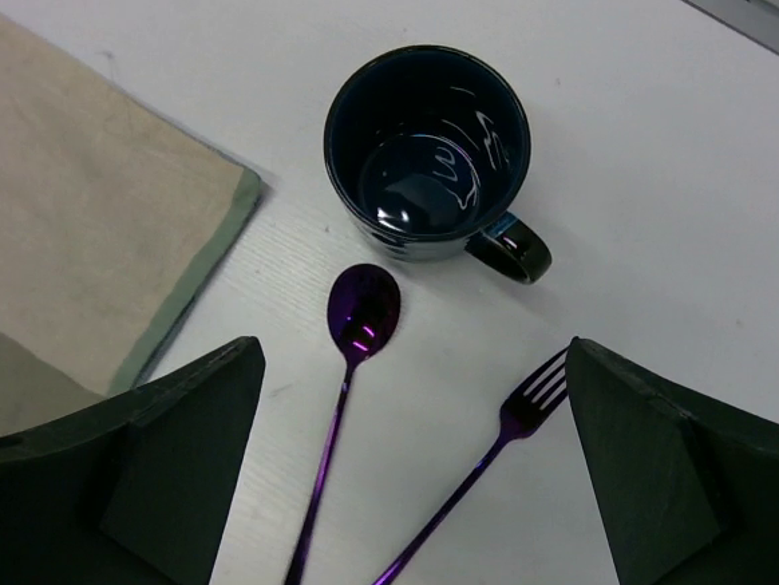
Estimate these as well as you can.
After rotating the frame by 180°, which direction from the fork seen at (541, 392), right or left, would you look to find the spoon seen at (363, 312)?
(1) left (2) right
2
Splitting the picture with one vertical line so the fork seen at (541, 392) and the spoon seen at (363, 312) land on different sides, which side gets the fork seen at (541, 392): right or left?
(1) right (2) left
1
